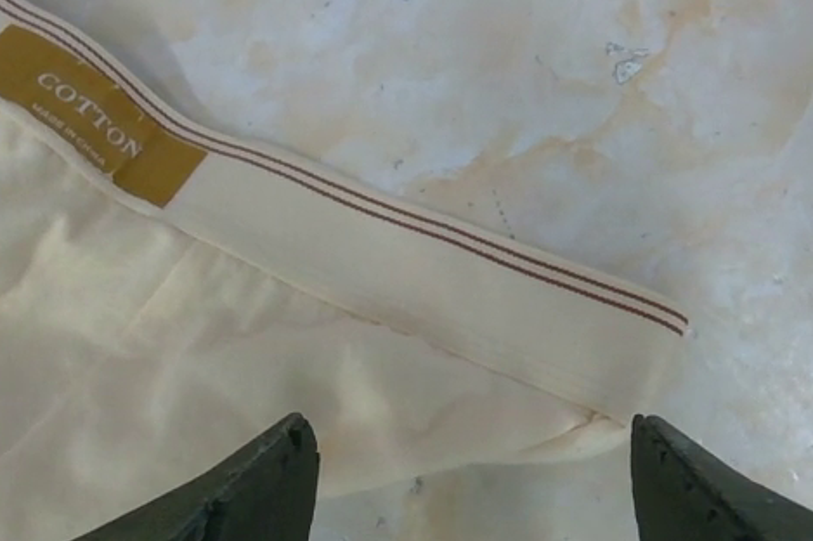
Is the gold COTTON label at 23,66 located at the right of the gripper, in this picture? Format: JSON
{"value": false}
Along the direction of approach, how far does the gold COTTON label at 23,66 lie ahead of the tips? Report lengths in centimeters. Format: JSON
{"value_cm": 8.5}
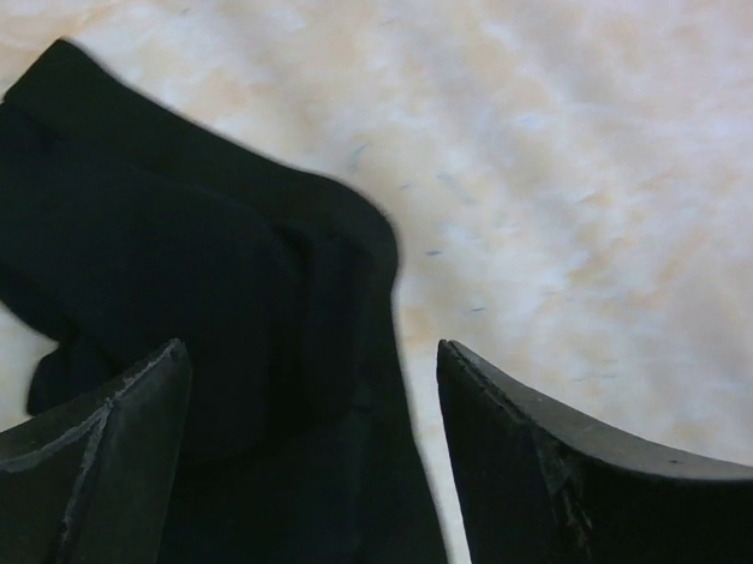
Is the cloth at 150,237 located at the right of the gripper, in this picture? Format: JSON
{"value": false}
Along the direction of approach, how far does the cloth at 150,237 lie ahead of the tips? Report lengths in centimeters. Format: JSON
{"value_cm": 6.4}
